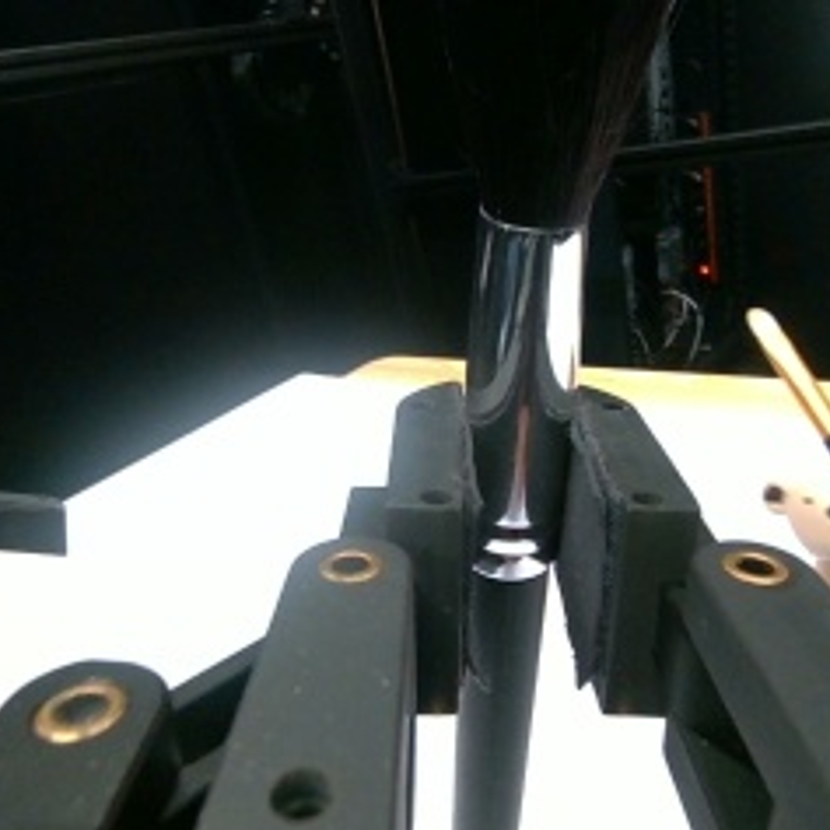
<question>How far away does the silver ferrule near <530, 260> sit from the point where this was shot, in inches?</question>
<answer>Close to 3.3 inches.</answer>
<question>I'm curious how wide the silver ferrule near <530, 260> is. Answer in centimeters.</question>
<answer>Around 1.3 centimeters across.</answer>
